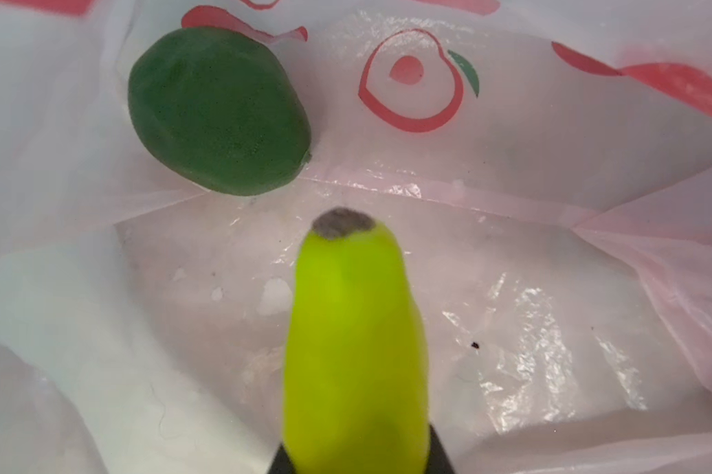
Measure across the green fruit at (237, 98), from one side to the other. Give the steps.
True size ≈ 6.7 cm
Edge pixels: (164, 164), (279, 61)
Apparent size = √((279 - 164)² + (164 - 61)²) = 154 px
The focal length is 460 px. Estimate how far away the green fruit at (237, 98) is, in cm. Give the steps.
Depth = focal length × true size / apparent size = 460 × 6.7 / 154 = 20.0 cm
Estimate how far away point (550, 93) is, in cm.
22.0
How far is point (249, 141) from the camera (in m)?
0.200
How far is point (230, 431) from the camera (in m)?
0.227
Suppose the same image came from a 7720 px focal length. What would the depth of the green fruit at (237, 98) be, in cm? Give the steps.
Depth = focal length × true size / apparent size = 7720 × 6.7 / 154 = 335.9 cm
